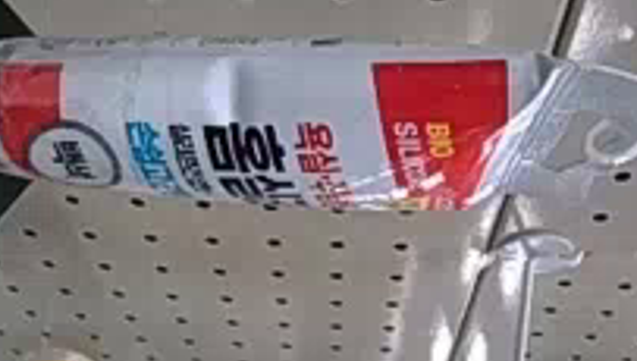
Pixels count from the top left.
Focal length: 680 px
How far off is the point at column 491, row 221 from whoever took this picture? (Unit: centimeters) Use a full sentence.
The range from the camera to the point at column 491, row 221 is 29.8 cm.
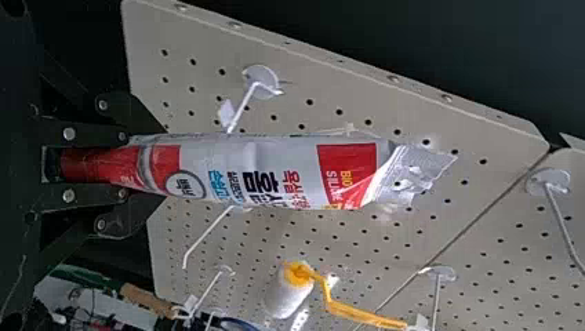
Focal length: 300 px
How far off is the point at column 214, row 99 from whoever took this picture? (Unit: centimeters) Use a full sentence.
The range from the camera to the point at column 214, row 99 is 30.2 cm.
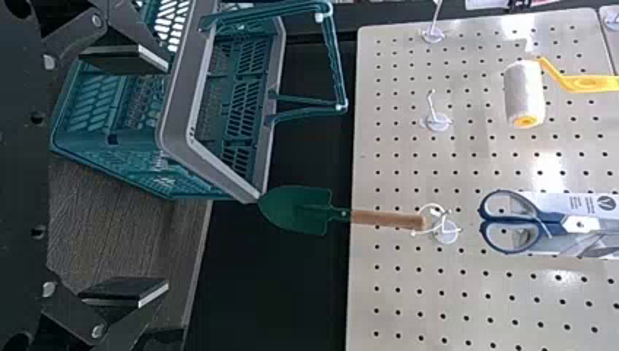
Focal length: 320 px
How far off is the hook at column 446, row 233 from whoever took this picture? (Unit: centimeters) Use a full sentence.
The range from the camera to the hook at column 446, row 233 is 45.4 cm.
